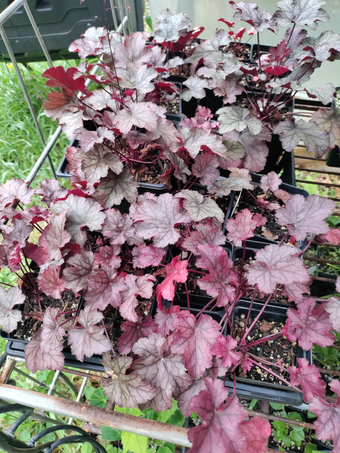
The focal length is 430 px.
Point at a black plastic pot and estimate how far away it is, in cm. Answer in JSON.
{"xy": [259, 385], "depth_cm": 51.9}
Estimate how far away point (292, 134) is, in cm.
66.4
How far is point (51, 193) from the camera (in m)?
0.611
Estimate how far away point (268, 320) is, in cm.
58.3
